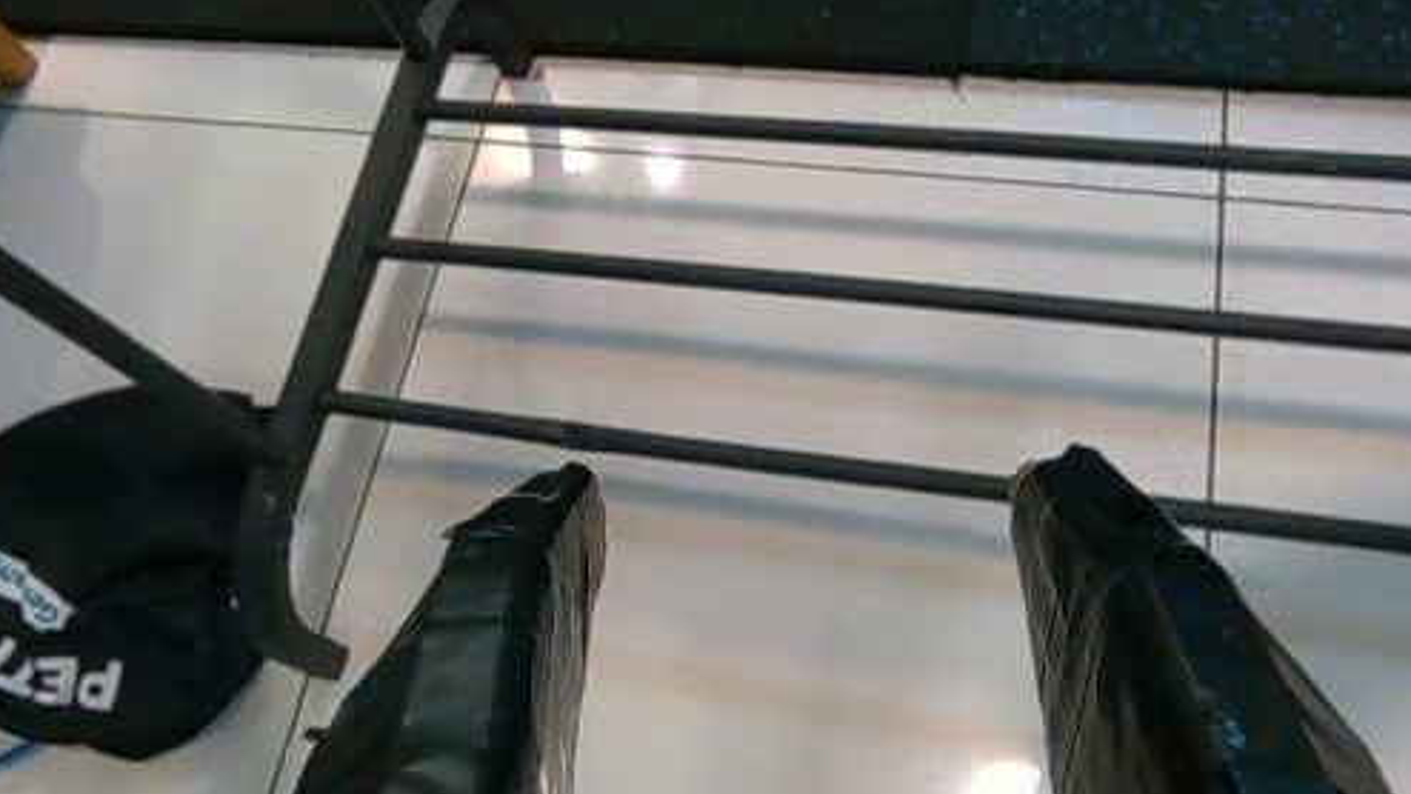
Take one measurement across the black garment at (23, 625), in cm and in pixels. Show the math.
Real size ≈ 21.2 cm
Endpoints: (20, 420), (26, 740)
Size in pixels = √((26 - 20)² + (740 - 420)²) = 320 px
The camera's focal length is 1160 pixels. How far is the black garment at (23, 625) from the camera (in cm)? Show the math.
Distance from the camera = focal length × real size / size in pixels = 1160 × 21.2 / 320 = 76.8 cm
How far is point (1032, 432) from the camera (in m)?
0.682
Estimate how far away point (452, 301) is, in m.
0.803
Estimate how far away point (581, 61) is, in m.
0.855
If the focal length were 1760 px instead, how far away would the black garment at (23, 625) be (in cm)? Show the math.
Distance from the camera = focal length × real size / size in pixels = 1760 × 21.2 / 320 = 116.6 cm
